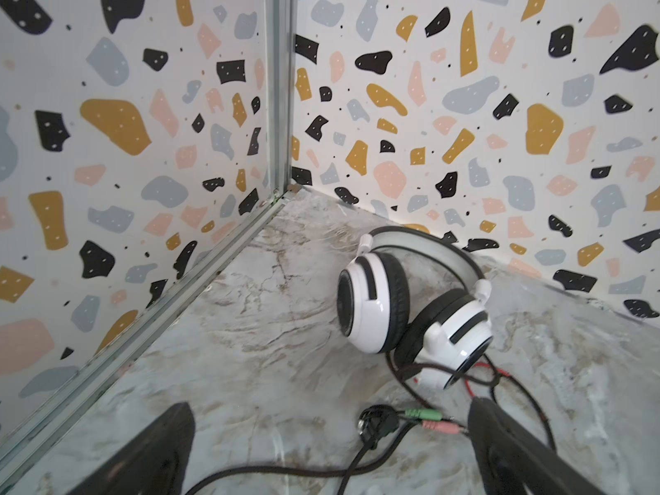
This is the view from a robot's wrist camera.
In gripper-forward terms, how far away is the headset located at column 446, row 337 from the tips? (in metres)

0.124 m

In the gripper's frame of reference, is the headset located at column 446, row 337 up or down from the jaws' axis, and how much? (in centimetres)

Down: 7.6 cm

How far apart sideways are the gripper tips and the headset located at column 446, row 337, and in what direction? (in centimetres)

Right: 10.0 cm

